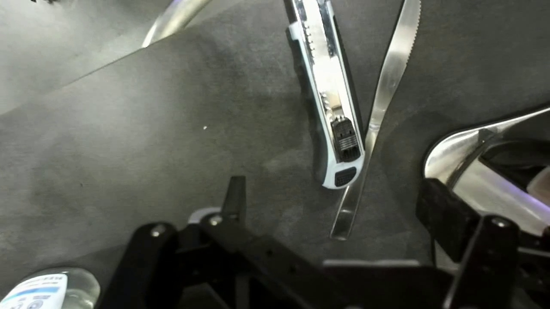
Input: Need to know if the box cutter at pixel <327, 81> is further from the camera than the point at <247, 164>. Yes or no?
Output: no
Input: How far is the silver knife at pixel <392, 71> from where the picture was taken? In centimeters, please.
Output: 25.2cm
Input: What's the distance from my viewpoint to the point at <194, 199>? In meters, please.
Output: 0.279m
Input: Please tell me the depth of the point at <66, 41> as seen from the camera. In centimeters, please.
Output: 22.3cm
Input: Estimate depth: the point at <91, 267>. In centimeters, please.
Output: 29.4cm
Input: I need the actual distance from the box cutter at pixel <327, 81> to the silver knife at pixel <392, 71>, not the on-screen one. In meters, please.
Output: 0.060m
